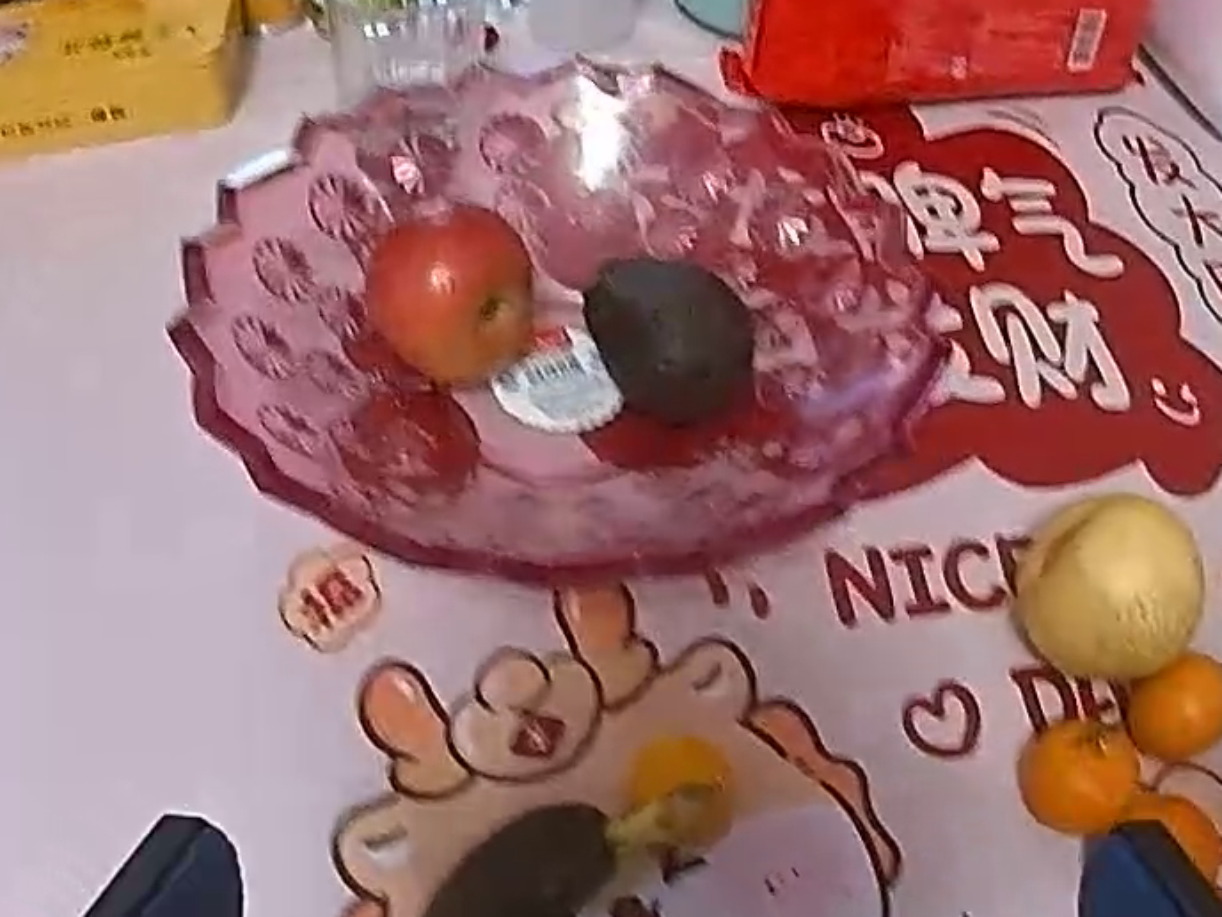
Which arrow key, right or left, moves a cursor on this image from the dark avocado at pixel x=674, y=342 toward the red apple at pixel x=452, y=297?
Answer: left
If this photo were mirrored left-to-right, would the dark avocado at pixel x=674, y=342 then appear to the right of the red apple at pixel x=452, y=297?
Answer: no
To hide the part of the yellow box at pixel x=87, y=70, which half of the photo should you cover, the right or left?
Answer: left
